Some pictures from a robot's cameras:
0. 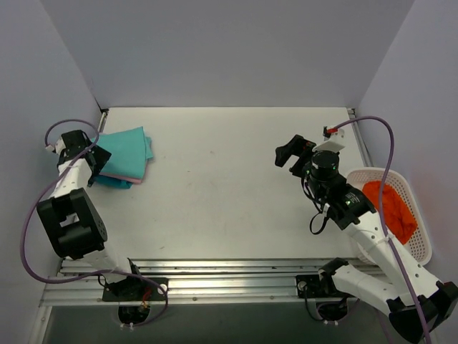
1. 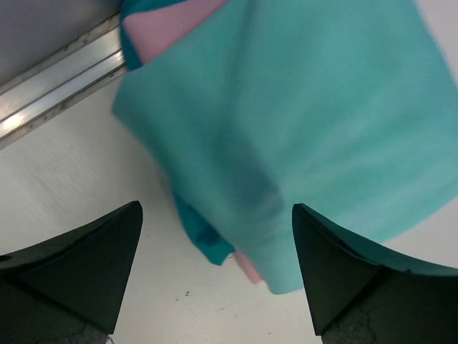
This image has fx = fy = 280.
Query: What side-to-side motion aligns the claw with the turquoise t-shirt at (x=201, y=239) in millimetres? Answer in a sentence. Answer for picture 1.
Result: Relative to the jaws, the side-to-side position of the turquoise t-shirt at (x=201, y=239) is 16 millimetres to the left.
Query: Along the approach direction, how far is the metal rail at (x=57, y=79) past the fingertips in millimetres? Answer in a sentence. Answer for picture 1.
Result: The metal rail at (x=57, y=79) lies ahead of the gripper tips, along the gripper axis, by 92 millimetres.
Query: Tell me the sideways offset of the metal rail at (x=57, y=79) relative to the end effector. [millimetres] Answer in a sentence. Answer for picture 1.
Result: Lining my fingers up with the metal rail at (x=57, y=79) takes a sideways move of 115 millimetres to the left.
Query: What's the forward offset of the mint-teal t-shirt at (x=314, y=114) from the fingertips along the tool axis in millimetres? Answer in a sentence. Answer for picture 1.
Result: The forward distance from the fingertips along the gripper's axis to the mint-teal t-shirt at (x=314, y=114) is 67 millimetres.
